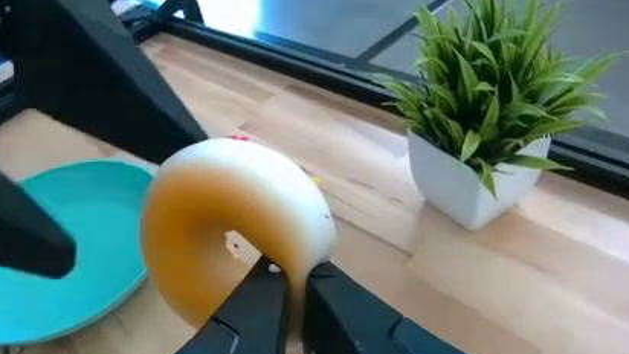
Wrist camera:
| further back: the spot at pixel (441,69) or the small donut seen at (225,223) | The spot at pixel (441,69) |
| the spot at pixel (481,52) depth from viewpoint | 287 mm |
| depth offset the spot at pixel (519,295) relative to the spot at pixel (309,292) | 236 mm |
